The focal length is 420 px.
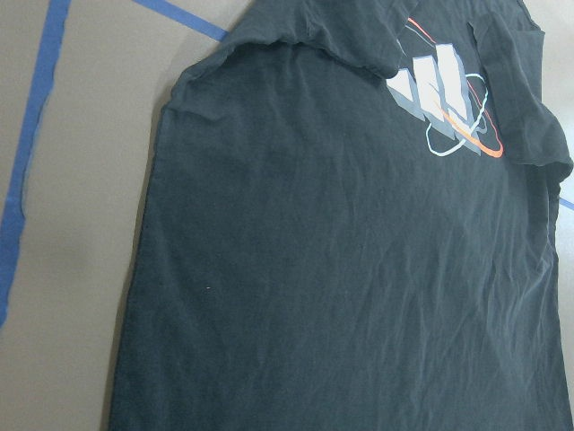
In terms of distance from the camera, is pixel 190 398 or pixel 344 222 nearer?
pixel 190 398

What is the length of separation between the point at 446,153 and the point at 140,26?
0.32 metres

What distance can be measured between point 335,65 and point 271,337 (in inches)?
8.83

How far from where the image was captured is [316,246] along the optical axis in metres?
0.31

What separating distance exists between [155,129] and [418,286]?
264 millimetres

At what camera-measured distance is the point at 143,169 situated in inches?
9.55

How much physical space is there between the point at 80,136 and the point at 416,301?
0.30 m

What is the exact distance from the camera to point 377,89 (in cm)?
37.8

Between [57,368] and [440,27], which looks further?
[440,27]

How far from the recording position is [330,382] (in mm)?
308

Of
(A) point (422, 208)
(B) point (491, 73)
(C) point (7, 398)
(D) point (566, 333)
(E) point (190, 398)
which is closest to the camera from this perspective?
(C) point (7, 398)

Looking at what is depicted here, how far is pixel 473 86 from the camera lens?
1.594 ft

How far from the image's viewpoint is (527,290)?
50.3cm

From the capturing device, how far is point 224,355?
0.852 ft

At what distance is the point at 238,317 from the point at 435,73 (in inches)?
13.09

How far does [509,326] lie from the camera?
0.47 metres

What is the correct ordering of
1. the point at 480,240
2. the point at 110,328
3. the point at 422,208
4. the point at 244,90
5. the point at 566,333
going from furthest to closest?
the point at 566,333 > the point at 480,240 > the point at 422,208 > the point at 244,90 > the point at 110,328

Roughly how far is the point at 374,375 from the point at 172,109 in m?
0.25

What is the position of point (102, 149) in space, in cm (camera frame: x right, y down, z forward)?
(-10.2, -3.8, 23.0)

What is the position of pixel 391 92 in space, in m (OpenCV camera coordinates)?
(0.097, -0.117, 0.390)

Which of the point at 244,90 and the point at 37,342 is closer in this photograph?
the point at 37,342

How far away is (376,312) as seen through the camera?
0.34 m

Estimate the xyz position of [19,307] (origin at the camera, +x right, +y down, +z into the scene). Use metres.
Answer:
(-0.128, 0.043, 0.199)
